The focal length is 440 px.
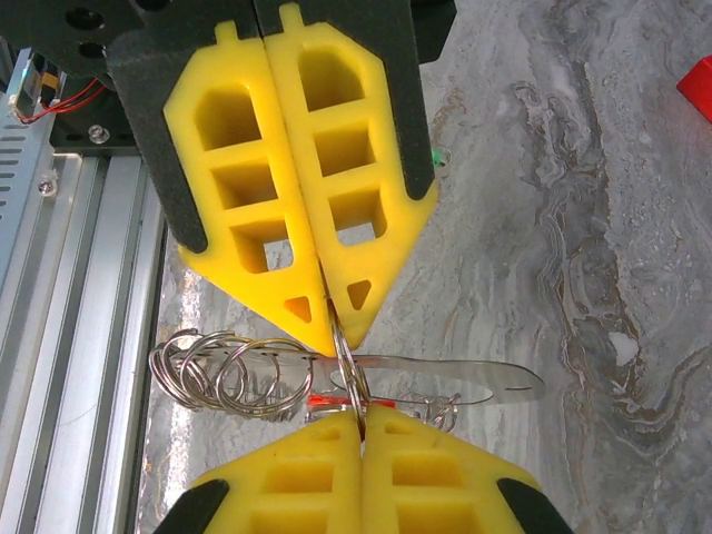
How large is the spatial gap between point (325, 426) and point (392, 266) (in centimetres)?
3.4

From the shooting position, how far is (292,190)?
0.081m

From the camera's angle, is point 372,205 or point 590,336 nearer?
point 372,205

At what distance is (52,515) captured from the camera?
0.735 ft

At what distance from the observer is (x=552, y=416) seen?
25.6 centimetres

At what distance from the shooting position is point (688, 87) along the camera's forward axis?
35.8cm

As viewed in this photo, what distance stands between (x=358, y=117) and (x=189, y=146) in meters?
0.031

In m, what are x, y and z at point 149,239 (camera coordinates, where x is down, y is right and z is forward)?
(-0.019, -0.139, 0.289)

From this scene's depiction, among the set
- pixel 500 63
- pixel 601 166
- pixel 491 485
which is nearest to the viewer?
pixel 491 485

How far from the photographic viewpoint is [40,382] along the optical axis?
0.250 metres

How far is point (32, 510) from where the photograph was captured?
225 mm

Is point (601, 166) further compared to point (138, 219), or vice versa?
point (601, 166)

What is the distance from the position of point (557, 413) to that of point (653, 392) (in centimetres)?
6.4

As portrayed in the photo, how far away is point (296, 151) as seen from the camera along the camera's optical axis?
7.8 cm

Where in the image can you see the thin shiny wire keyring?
(346,362)

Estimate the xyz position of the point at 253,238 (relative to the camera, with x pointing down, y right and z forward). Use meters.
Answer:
(-0.006, -0.022, 0.092)

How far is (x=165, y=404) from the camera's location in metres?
0.247

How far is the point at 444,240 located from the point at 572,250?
0.090 m
